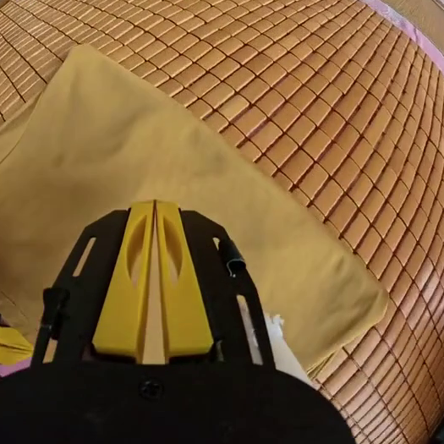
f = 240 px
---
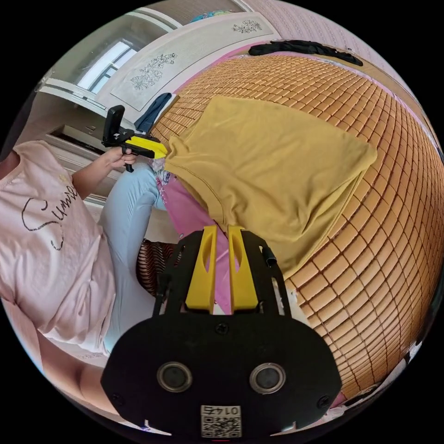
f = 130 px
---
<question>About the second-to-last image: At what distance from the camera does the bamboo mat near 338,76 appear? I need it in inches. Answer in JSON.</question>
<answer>{"estimate_in": 10.3}</answer>
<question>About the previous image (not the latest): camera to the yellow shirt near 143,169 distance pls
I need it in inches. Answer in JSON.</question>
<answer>{"estimate_in": 8.0}</answer>
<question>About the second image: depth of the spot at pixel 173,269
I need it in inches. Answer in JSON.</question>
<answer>{"estimate_in": 2.9}</answer>
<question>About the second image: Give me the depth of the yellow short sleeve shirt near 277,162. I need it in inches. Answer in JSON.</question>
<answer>{"estimate_in": 7.2}</answer>
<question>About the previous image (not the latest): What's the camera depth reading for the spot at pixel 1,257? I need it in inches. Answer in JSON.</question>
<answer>{"estimate_in": 6.5}</answer>
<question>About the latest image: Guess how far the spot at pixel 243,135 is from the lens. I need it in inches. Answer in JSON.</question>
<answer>{"estimate_in": 8.8}</answer>
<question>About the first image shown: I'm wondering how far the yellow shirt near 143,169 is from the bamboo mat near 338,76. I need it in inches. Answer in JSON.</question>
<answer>{"estimate_in": 10.7}</answer>
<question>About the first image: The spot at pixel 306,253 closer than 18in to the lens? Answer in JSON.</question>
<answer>{"estimate": true}</answer>
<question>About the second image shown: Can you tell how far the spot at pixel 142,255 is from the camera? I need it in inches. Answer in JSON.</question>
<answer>{"estimate_in": 14.5}</answer>
